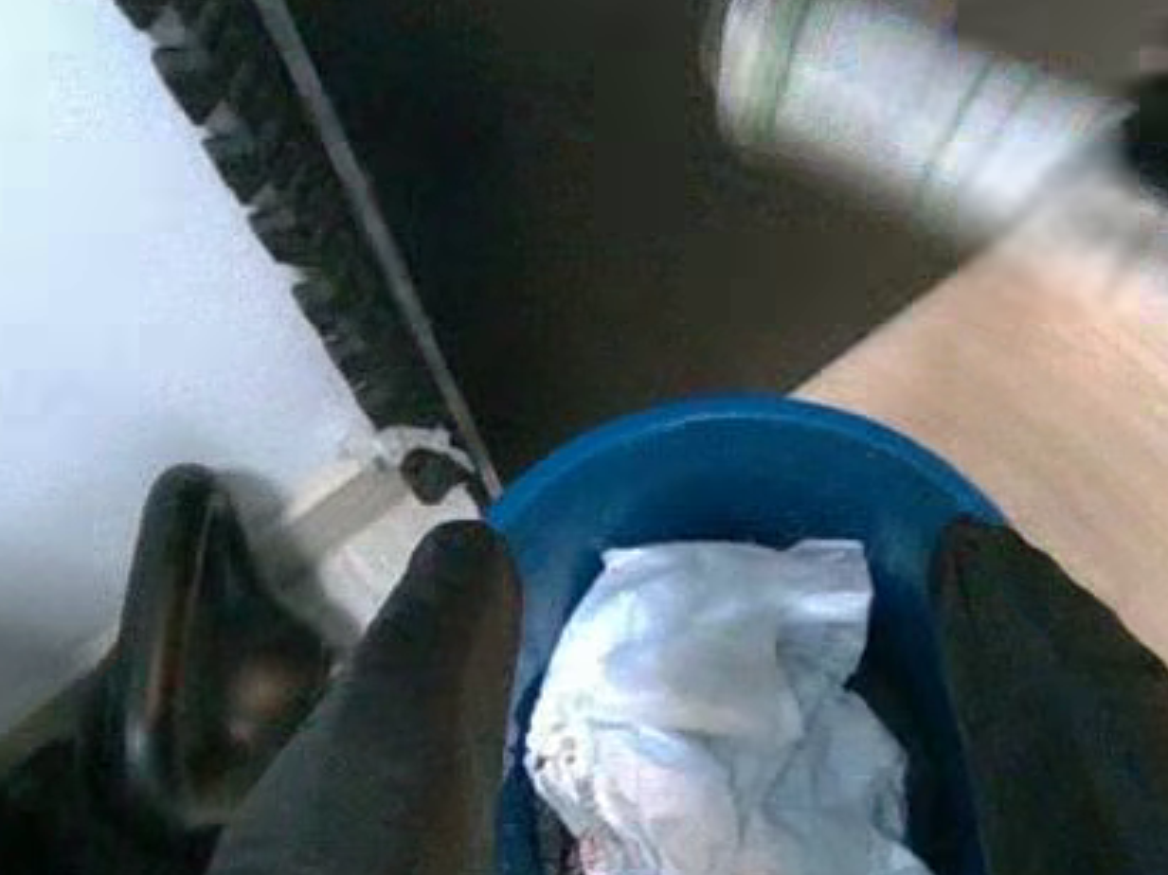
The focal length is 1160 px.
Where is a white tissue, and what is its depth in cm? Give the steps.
Position in the image: (723, 785)
Edges: (562, 815), (891, 736)
Size in the image = √((891 − 562)² + (815 − 736)²) = 338 px
Actual size ≈ 17.8 cm
Distance = focal length × actual size / size in the image = 1160 × 17.8 / 338 = 61.1 cm
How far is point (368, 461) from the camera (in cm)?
82.5
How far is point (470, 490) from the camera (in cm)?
84.0
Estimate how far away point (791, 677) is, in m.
0.62
